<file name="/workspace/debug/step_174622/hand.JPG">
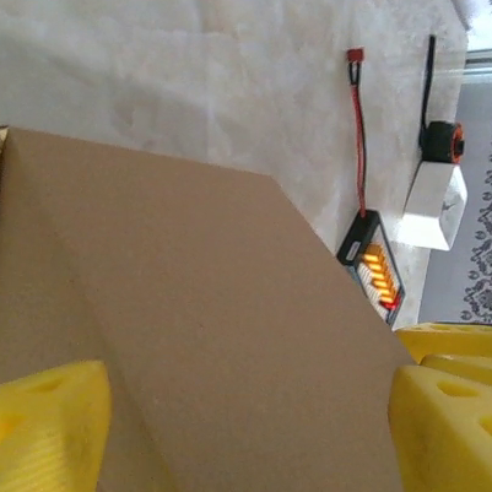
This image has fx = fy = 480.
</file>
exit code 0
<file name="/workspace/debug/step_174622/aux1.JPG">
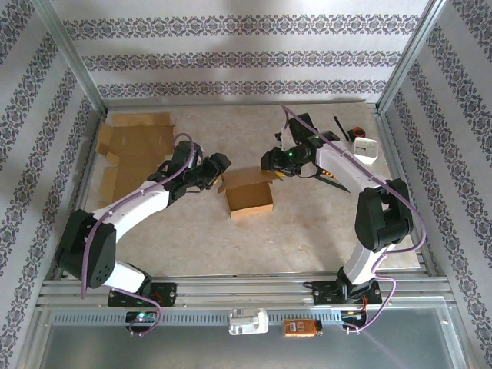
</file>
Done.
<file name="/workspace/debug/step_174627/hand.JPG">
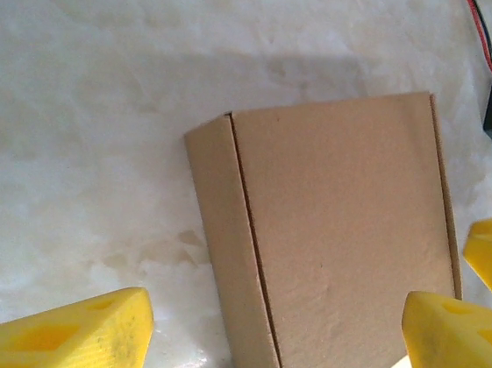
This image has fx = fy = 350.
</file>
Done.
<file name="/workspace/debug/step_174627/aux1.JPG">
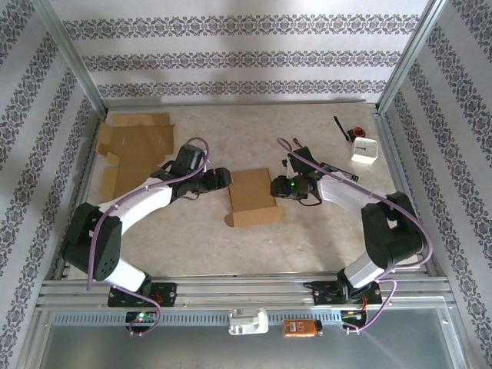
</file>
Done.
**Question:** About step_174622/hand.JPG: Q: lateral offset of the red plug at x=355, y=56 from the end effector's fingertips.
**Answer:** 89 millimetres to the right.

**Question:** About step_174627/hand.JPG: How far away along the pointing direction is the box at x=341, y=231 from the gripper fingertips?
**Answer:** 77 millimetres.

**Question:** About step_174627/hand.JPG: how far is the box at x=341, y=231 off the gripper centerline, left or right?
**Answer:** 32 millimetres to the right.

